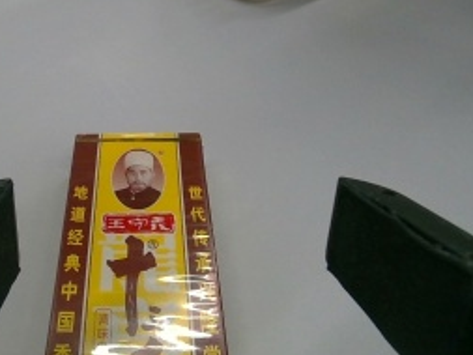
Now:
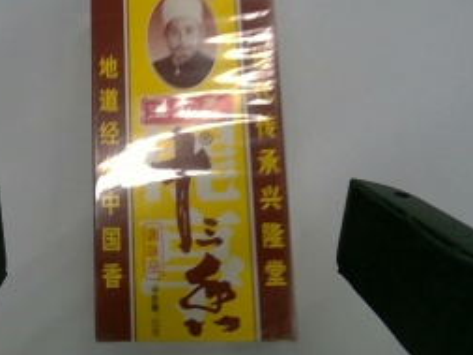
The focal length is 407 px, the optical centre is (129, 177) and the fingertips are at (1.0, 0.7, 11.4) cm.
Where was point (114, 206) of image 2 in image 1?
[72, 293]
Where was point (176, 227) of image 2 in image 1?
[124, 313]
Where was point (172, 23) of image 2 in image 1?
[131, 167]
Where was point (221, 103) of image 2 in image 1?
[165, 220]
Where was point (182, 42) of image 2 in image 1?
[137, 179]
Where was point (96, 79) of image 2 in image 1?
[70, 199]
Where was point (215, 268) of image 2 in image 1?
[158, 351]
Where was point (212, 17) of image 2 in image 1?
[160, 166]
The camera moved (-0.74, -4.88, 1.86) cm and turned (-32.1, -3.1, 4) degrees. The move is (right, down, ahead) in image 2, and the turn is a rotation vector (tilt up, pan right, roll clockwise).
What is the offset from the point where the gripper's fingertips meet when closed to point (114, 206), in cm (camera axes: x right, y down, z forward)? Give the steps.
Match in image 1: (72, 293)
Lens distortion: small
With the camera's turn undone = (72, 293) rotated by (32.1, 3.1, -4) degrees = (95, 62)
Shift in y = 62 - 206 = -144 px
Pixels from centre = 62 - 177 = -115 px
Depth = (focal length * move down - pixels from centre * move ahead) / shift = (407 * (-4.88) - (-115) * 1.86) / (-144) = (-1986.16 - (-213.9)) / (-144) = -1772.26 / (-144) = 12.3 cm
Right of the camera = (x - centre x) * depth / focal length = (114 - 129) * 12.3 / 407 = -0.5 cm
Down from the camera = (y - centre y) * depth / focal length = (206 - 177) * 12.3 / 407 = 0.9 cm
From the fingertips = (right, down, depth) - fingertips = (-0.5, 0.9, 12.3) - (1.0, 0.7, 11.4) = (-1.5, 0.2, 0.9) cm
Between the fingers? maybe
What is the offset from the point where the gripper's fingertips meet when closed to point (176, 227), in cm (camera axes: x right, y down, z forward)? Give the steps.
Match in image 1: (124, 313)
Lens distortion: small
With the camera's turn undone = (124, 313) rotated by (32.1, 3.1, -4) degrees = (148, 78)
Shift in y = 78 - 227 = -149 px
Pixels from centre = 78 - 177 = -99 px
Depth = (focal length * move down - pixels from centre * move ahead) / shift = (407 * (-4.88) - (-99) * 1.86) / (-149) = (-1986.16 - (-184.14)) / (-149) = -1802.02 / (-149) = 12.1 cm
Right of the camera = (x - centre x) * depth / focal length = (176 - 129) * 12.1 / 407 = 1.4 cm
Down from the camera = (y - centre y) * depth / focal length = (227 - 177) * 12.1 / 407 = 1.5 cm
From the fingertips = (right, down, depth) - fingertips = (1.4, 1.5, 12.1) - (1.0, 0.7, 11.4) = (0.4, 0.8, 0.7) cm
Between the fingers? yes
